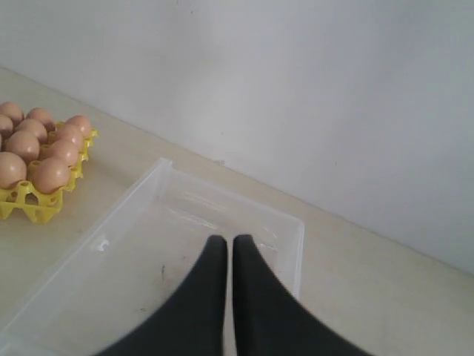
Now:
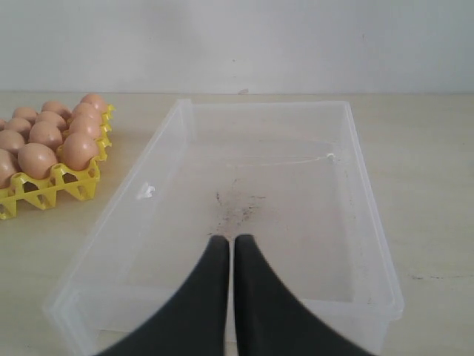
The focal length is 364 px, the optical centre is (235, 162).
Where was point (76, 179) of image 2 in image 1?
[37, 203]
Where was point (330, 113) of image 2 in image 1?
[286, 224]
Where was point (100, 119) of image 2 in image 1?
[81, 144]
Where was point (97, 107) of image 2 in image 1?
[82, 129]
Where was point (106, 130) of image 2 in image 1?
[83, 158]
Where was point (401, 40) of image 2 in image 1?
[364, 182]
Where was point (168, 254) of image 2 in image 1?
[98, 317]
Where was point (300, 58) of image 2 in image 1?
[279, 158]
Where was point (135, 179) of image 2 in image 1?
[96, 234]
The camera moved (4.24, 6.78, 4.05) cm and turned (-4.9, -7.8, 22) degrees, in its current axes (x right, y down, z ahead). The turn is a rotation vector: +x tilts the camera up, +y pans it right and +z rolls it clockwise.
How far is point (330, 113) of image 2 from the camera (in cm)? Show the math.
In image 1: (286, 224)
Lens distortion: small
Without the rotation = (286, 224) rotated by (4.9, 7.8, -22) degrees = (350, 161)
Disparity in y = 161 − 113 = 48 px
Pixels from centre = 161 − 162 = -1 px
Depth = (focal length × move down − pixels from centre × move ahead) / disparity = (364 × 6.78 − (-1) × 4.05) / 48 = (2467.92 − (-4.05)) / 48 = 2471.97 / 48 = 51.5 cm
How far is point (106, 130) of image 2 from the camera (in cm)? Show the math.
In image 1: (83, 158)
Lens distortion: small
Without the rotation = (83, 158) rotated by (4.9, 7.8, -22) degrees = (141, 174)
Disparity in y = 174 − 130 = 44 px
Pixels from centre = 174 − 162 = 12 px
Depth = (focal length × move down − pixels from centre × move ahead) / disparity = (364 × 6.78 − 12 × 4.05) / 44 = (2467.92 − 48.6) / 44 = 2419.32 / 44 = 55.0 cm
